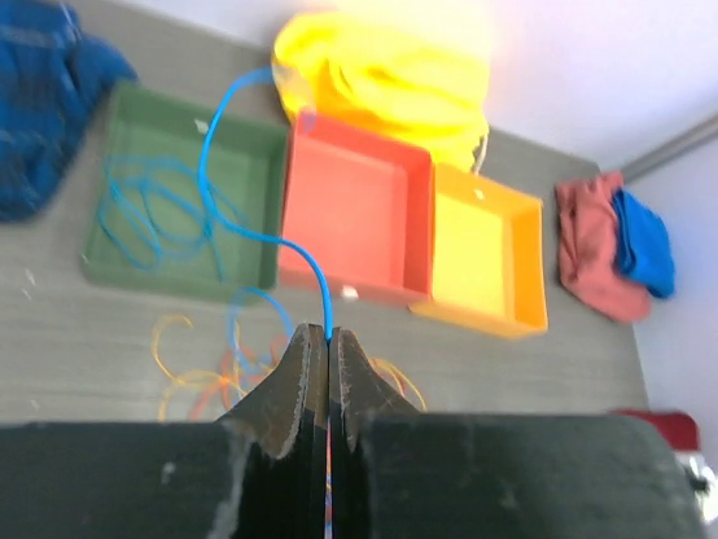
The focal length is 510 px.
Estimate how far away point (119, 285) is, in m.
0.493
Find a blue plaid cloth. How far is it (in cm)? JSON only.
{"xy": [16, 80], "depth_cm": 50.4}
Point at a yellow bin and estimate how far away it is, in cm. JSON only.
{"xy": [487, 275], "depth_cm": 72.2}
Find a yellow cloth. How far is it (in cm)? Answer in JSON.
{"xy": [379, 78], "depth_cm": 59.8}
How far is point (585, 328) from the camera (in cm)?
77.8
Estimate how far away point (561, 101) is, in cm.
78.2
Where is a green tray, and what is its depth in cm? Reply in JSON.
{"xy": [150, 126], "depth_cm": 56.8}
